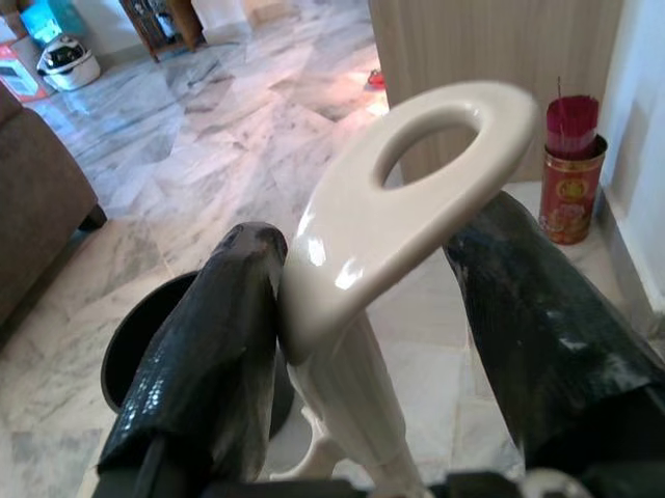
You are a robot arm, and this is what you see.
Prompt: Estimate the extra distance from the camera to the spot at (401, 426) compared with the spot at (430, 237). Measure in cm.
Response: The spot at (401, 426) is farther by 6.4 centimetres.

